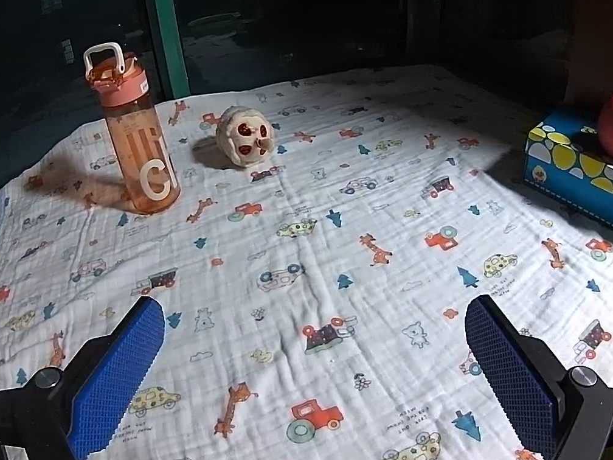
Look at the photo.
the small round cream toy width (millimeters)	93
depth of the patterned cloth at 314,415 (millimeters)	257
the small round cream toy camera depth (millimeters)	526
